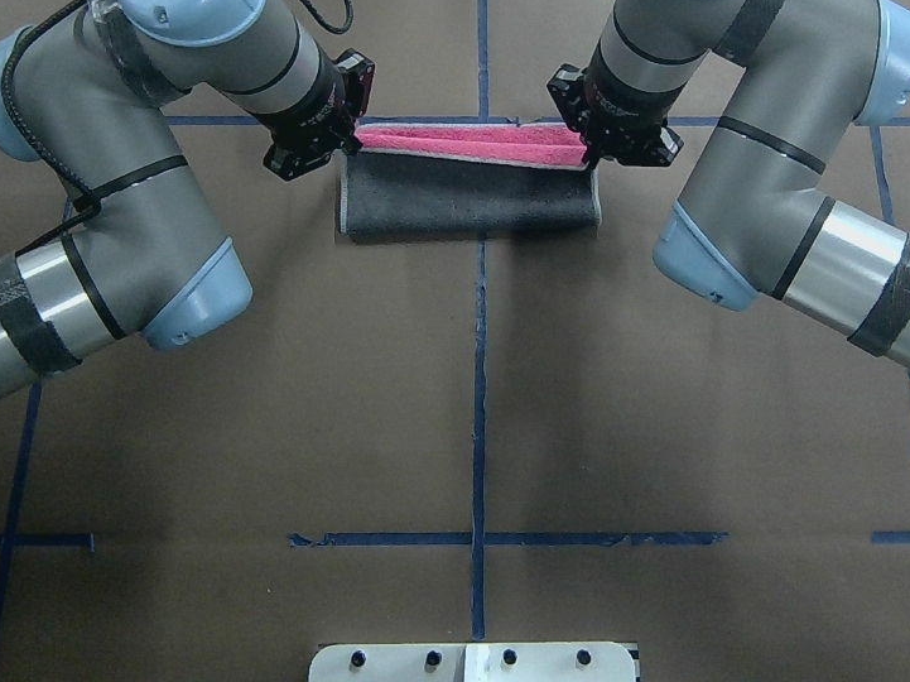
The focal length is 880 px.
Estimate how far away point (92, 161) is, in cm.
54.3
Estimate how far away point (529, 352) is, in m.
0.817
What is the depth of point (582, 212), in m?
0.846
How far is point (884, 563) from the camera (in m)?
0.754
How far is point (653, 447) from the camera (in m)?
0.785
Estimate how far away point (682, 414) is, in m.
0.794
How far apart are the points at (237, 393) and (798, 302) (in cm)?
49.7
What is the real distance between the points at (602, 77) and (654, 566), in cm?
41.2
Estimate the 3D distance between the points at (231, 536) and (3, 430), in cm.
23.1
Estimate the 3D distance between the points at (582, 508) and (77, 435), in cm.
45.2
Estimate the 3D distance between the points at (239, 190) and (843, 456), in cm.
61.6
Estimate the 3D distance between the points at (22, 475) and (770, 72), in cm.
69.8
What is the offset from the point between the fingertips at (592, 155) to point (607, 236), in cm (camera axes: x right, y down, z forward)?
1.6, 7.7, 1.5
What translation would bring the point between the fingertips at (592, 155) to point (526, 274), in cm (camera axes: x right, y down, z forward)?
-6.2, 11.3, 0.1
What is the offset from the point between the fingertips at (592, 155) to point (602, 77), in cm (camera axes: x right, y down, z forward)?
-0.9, -4.6, -16.7
